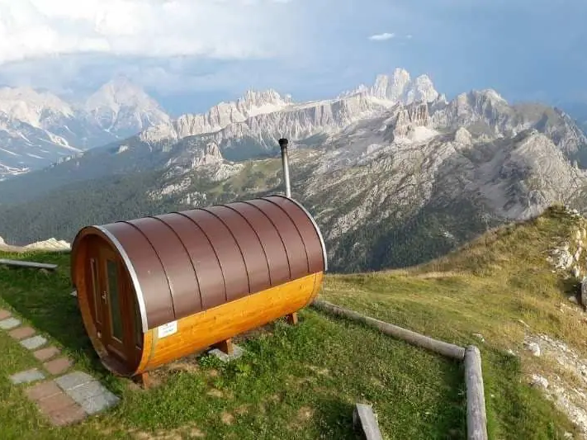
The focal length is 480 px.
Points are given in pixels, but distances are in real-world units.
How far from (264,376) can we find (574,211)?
3480cm

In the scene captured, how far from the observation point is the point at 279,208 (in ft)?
54.7

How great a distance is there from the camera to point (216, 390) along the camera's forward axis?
537 inches

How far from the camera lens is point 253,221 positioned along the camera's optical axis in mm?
15580

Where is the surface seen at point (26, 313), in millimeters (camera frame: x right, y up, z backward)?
(-9982, -3488, -18088)

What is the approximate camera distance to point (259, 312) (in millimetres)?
15112

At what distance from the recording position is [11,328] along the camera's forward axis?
55.1ft

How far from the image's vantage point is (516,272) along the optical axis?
31.0 m

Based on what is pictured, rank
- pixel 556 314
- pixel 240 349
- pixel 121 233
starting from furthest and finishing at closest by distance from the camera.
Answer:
pixel 556 314 > pixel 240 349 > pixel 121 233

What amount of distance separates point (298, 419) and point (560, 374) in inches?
440

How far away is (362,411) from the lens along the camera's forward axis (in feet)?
40.1

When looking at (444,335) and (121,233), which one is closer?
(121,233)

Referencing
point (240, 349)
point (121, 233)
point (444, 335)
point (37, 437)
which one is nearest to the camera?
point (37, 437)

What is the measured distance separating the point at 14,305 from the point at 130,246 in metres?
9.48

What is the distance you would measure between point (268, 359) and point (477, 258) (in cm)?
2327

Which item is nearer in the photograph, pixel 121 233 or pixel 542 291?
pixel 121 233

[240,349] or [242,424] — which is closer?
[242,424]

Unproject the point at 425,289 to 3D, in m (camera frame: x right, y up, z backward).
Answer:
(7.74, -4.07, -27.72)

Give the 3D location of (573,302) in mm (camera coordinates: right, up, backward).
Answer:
(16421, -4849, -27549)

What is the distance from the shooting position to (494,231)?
124ft

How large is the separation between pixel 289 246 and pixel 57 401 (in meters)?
7.82

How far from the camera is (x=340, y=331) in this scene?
17786 millimetres

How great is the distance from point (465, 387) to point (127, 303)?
10.4m
